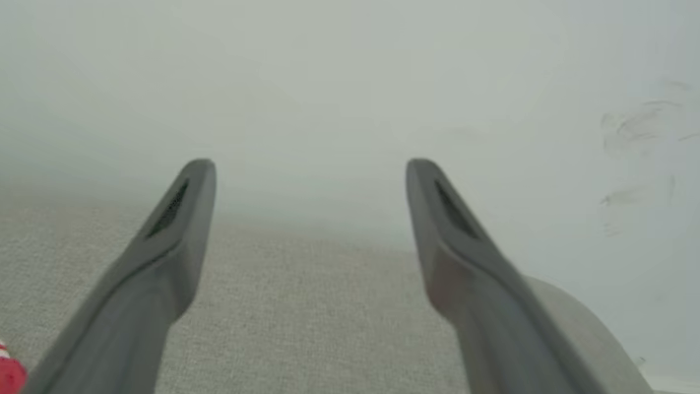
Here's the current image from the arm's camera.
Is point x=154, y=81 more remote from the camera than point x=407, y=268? Yes.
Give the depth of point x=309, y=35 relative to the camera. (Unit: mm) 495 mm.
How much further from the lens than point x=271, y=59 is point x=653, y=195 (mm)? 92 mm.
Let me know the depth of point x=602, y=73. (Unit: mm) 521 mm.
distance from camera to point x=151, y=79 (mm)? 515 mm.
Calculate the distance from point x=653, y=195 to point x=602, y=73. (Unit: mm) 176 mm.
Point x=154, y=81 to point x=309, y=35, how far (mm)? 185 mm.
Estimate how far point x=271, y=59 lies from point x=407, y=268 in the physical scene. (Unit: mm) 260 mm.
